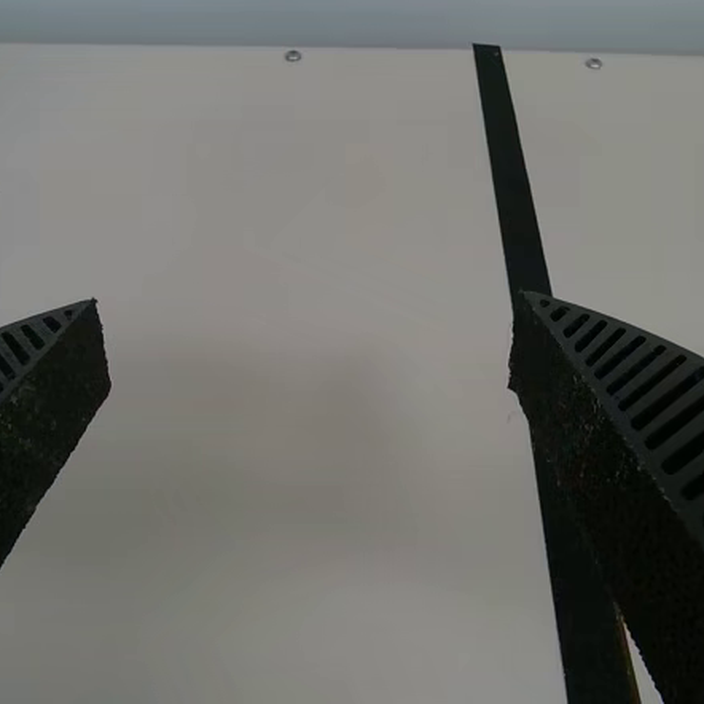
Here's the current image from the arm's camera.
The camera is 28 cm above the table.
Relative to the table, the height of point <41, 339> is 20 cm.
